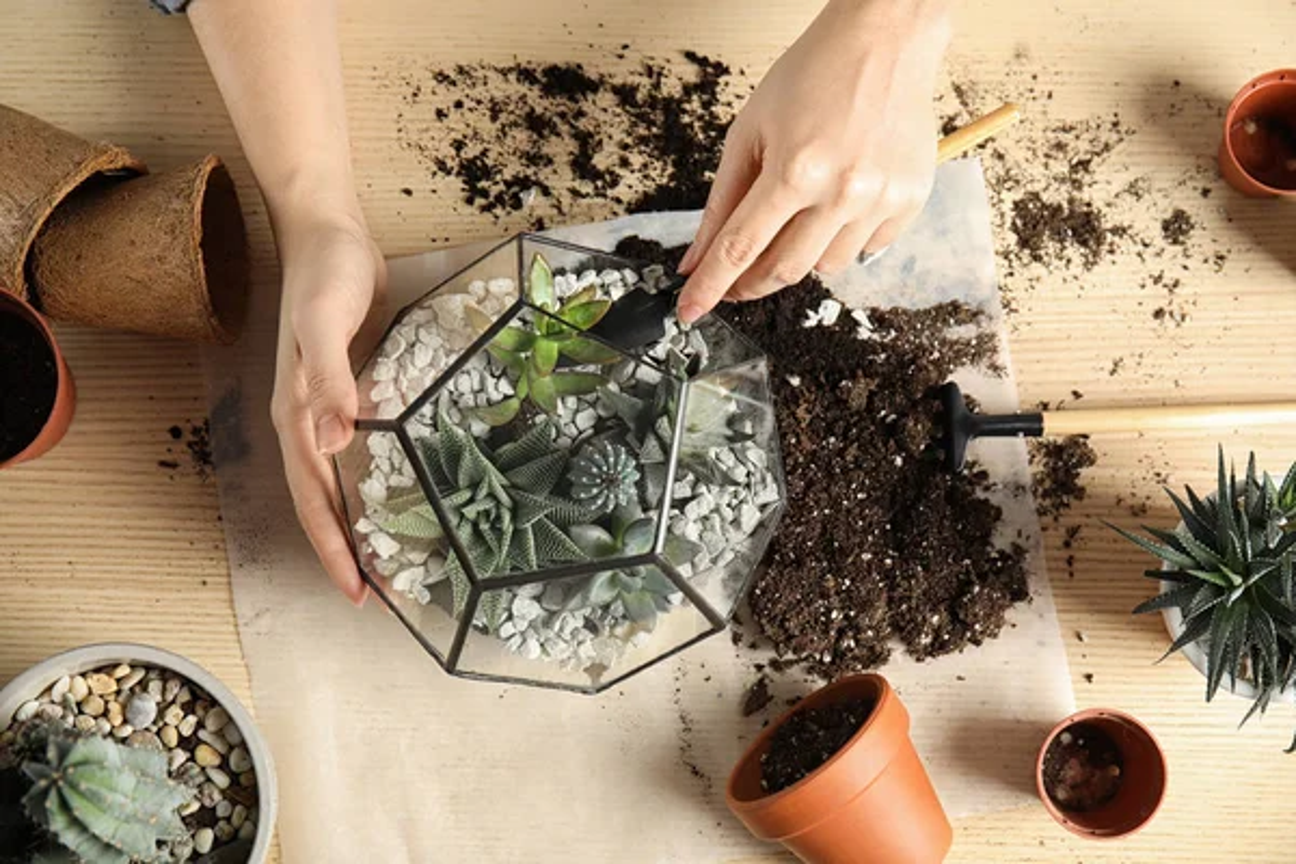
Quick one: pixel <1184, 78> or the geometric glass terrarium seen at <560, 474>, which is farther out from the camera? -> It would be pixel <1184, 78>.
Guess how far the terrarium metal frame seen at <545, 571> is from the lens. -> About 74.2 cm.
